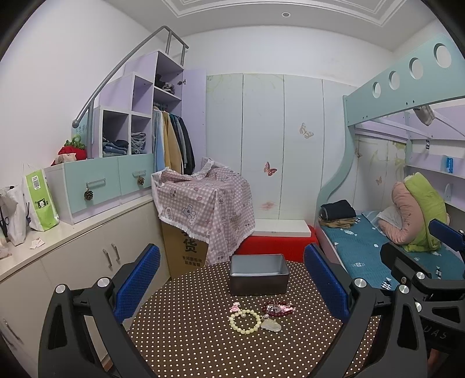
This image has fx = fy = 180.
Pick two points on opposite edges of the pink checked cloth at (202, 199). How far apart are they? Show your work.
True size ≈ 79.3 cm
Edges: (172, 170), (244, 239)
Size in the image = sqrt((244 - 172)^2 + (239 - 170)^2) = 100 px
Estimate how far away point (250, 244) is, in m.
1.517
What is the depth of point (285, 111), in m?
1.559
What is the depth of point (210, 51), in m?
1.523
